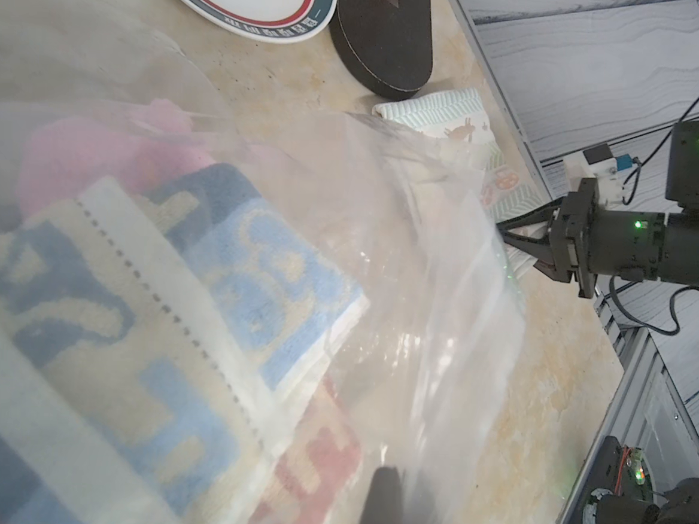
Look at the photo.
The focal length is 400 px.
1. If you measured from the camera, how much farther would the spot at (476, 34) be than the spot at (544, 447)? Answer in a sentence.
It's 3.8 inches farther away.
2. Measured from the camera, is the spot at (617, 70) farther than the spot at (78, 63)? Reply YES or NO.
YES
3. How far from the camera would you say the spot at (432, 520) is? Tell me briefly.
Maybe 2.9 inches.
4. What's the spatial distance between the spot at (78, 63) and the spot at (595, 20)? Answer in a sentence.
I'd say 21.1 inches.
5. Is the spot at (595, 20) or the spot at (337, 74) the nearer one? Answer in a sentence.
The spot at (337, 74) is closer.
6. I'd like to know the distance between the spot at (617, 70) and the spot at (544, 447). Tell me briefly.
Roughly 17.2 inches.
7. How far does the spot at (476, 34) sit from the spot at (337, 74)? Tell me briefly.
Best guess: 11.2 inches.
